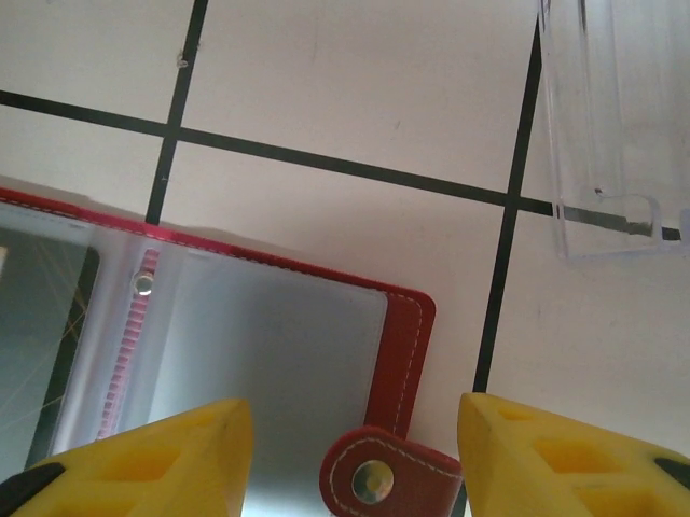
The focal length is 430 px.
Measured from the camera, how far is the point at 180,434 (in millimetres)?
74

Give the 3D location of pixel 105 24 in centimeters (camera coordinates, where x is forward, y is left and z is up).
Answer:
(12.1, 6.9, 6.9)

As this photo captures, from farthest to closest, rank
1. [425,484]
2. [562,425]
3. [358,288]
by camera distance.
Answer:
[358,288] → [425,484] → [562,425]

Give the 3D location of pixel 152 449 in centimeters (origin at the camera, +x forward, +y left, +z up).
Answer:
(7.1, 3.2, -3.1)

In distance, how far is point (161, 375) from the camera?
0.117m

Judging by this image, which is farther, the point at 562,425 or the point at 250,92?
the point at 250,92

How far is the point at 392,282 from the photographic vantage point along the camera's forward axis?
0.121 meters

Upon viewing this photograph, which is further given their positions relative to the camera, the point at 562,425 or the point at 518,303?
the point at 518,303

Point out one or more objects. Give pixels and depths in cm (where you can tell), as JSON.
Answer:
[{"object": "clear rack", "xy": [604, 119]}, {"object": "card holder", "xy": [401, 350], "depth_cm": 12.0}]

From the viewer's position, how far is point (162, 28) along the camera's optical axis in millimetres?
122

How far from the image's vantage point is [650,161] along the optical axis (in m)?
0.124

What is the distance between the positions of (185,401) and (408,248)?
0.075m

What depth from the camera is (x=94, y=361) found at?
0.116m

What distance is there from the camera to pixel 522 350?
0.399ft

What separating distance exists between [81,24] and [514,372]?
159mm

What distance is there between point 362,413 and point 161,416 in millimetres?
56

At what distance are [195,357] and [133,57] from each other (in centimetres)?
8.7

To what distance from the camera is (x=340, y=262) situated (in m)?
0.121
